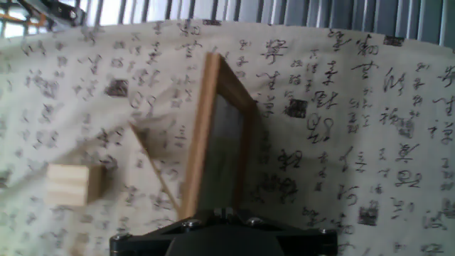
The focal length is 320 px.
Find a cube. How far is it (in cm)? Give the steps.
Position in the image: (75, 180)
Edge pixels: (74, 205), (75, 165)
Size in the image = sqrt((75 - 74)^2 + (205 - 165)^2) = 40 px
True size ≈ 6.0 cm
Depth = focal length * true size / size in the image = 320 * 6.0 / 40 = 48.0 cm
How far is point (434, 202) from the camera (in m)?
0.533
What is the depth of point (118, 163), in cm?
53.3
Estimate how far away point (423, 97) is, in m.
0.547
